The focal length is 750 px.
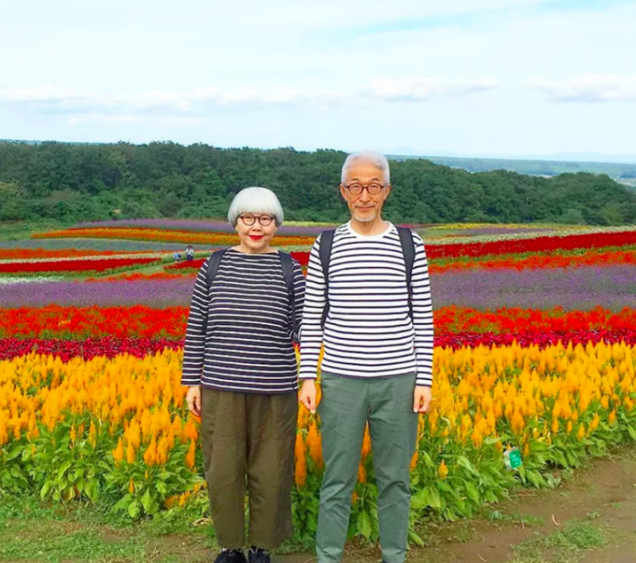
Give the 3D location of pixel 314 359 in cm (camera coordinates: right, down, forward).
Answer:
(-2, 36, 343)

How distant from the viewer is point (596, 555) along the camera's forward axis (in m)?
3.95

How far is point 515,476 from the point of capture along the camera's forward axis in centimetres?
491

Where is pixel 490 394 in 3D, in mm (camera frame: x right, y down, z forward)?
(1227, 804, 5348)

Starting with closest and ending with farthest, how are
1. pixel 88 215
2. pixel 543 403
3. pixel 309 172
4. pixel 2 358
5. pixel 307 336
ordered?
pixel 307 336, pixel 543 403, pixel 2 358, pixel 88 215, pixel 309 172

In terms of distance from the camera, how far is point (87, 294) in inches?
626

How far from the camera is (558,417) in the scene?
510 centimetres

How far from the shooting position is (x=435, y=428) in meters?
4.42

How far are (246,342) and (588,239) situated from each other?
21.0 meters

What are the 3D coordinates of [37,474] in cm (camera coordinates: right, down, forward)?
(-172, 118, 459)

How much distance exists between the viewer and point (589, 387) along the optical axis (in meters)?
5.29

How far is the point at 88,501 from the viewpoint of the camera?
4.44 meters

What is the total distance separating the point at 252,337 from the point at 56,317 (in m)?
8.95

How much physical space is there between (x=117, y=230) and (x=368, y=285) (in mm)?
39040

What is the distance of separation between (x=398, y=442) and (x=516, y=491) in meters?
1.75

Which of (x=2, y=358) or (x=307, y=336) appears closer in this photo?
(x=307, y=336)

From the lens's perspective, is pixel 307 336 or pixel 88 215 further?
pixel 88 215

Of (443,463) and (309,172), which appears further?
(309,172)

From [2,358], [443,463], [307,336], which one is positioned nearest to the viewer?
[307,336]

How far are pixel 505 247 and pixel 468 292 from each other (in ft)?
29.3

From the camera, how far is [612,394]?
5566 mm

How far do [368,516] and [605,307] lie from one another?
8.31m

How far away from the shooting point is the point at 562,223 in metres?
62.7
